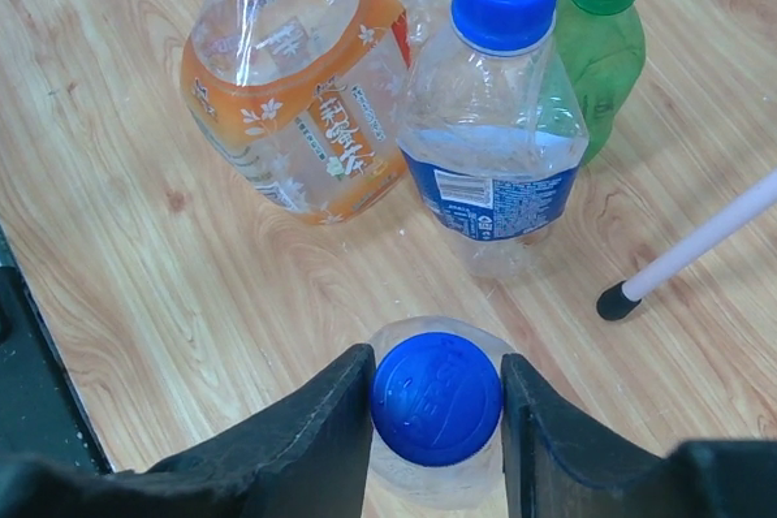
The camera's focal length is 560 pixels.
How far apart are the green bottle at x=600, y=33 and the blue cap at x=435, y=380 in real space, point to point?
~208 mm
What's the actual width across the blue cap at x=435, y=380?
~28 mm
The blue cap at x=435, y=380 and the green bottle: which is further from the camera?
the green bottle
